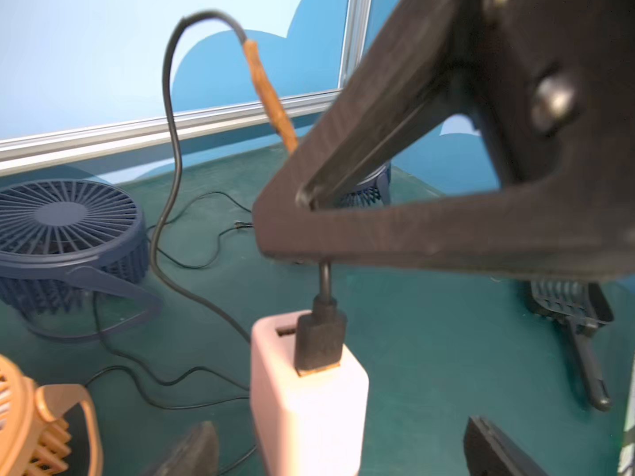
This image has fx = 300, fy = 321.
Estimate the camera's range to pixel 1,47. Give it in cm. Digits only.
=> 37.5
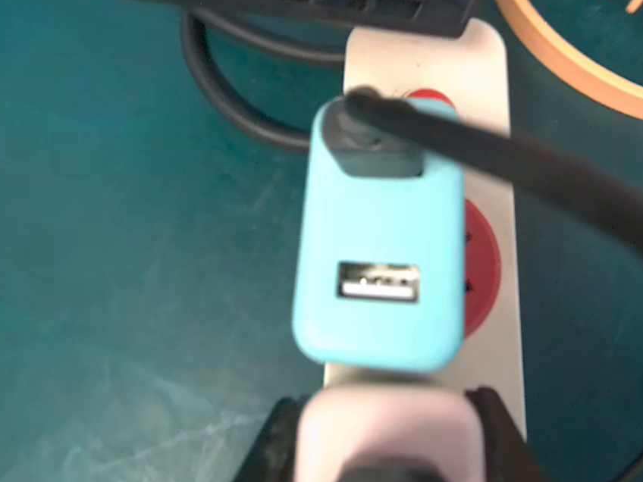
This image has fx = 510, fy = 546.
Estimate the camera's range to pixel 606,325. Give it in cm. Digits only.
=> 15.9
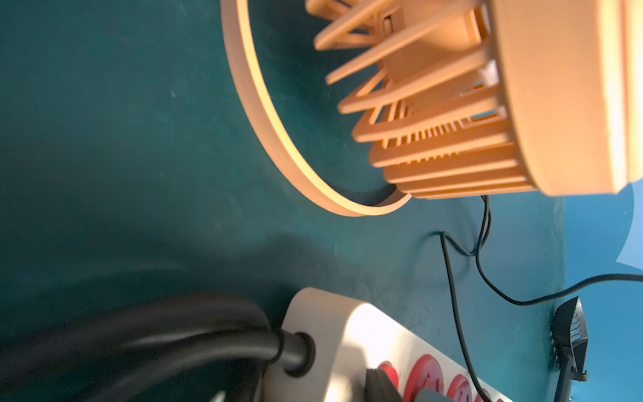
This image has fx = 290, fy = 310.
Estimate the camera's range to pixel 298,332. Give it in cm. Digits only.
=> 9.0
